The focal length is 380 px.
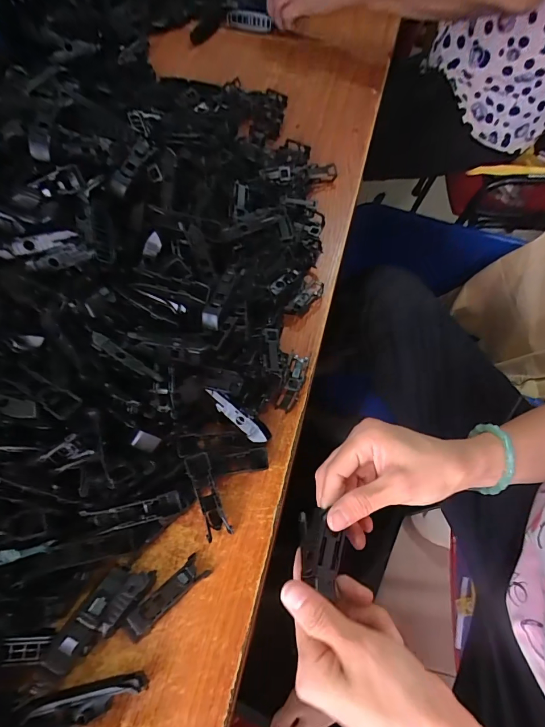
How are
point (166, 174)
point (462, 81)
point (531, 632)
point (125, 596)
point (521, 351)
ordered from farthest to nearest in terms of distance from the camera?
point (521, 351)
point (462, 81)
point (166, 174)
point (531, 632)
point (125, 596)

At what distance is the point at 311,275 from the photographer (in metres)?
0.43

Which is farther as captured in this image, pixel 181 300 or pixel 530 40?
pixel 530 40

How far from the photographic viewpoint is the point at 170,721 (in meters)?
0.23

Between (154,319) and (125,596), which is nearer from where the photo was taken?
(125,596)

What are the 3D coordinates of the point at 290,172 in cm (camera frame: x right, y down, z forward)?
(2.4, -22.5, 49.9)

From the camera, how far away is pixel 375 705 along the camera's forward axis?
16.2 cm

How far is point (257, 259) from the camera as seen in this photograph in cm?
37.9

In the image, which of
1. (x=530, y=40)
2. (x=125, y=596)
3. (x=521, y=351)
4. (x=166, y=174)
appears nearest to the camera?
(x=125, y=596)

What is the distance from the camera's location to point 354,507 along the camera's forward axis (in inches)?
9.32

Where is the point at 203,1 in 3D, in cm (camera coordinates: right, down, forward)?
(-10.8, -57.4, 71.3)

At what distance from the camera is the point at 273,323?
1.192 ft

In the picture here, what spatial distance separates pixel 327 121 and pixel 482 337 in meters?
0.64

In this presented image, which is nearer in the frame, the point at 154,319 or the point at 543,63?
the point at 154,319

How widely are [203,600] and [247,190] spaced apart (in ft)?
1.24

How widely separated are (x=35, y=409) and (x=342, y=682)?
0.833 ft

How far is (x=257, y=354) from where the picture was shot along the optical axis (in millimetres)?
341

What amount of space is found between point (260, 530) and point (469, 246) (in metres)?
0.91

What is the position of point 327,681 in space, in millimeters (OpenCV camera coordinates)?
(29, 168, 176)

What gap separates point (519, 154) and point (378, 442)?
91.9cm

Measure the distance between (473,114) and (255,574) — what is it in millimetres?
903

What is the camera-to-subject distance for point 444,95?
809 millimetres

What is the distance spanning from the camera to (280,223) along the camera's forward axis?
0.40 metres
